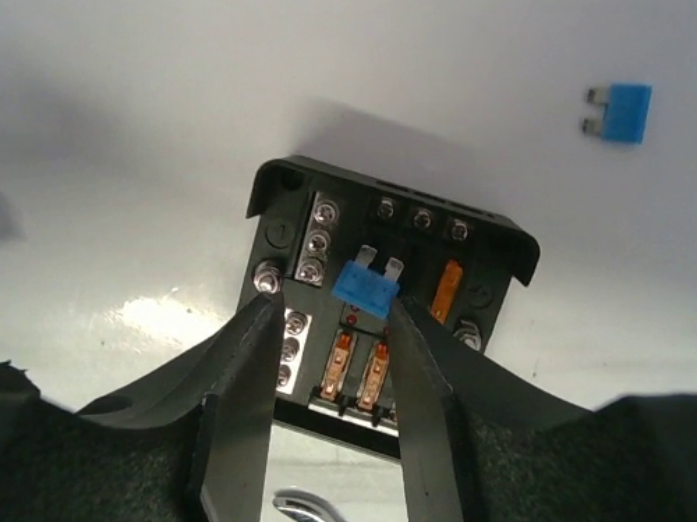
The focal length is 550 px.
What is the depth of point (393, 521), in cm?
22.0
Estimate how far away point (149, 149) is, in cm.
19.9
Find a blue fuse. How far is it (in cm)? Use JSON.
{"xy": [625, 100], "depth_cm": 17.6}
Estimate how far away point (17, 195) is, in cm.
20.8
